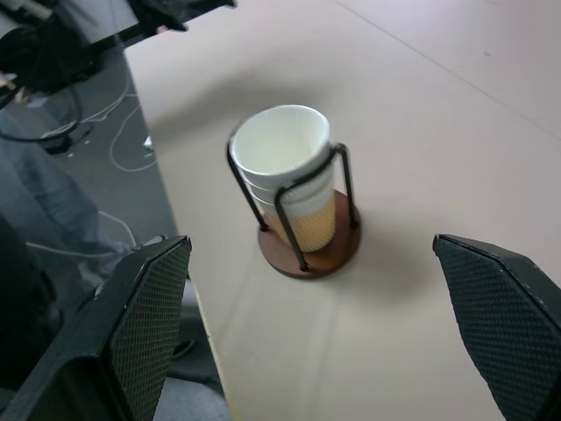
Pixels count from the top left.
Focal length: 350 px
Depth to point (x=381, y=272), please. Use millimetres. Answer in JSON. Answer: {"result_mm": 293}
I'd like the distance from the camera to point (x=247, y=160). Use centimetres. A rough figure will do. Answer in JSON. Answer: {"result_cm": 24}
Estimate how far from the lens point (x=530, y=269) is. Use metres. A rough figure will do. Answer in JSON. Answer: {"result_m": 0.07}
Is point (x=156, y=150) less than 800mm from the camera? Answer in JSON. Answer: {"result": true}
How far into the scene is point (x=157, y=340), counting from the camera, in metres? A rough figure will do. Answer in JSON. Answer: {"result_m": 0.07}
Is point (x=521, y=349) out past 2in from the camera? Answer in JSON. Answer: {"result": true}
